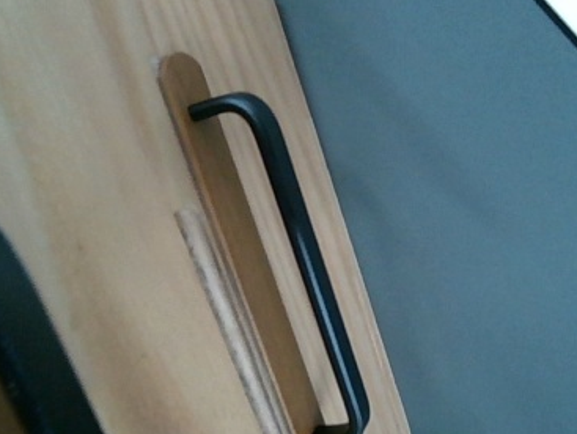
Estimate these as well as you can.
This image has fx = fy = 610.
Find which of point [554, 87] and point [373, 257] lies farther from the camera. point [373, 257]
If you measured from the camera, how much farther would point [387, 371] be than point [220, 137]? 13.3 centimeters
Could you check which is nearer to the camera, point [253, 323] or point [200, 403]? point [200, 403]
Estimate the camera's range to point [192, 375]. 21.8 centimeters
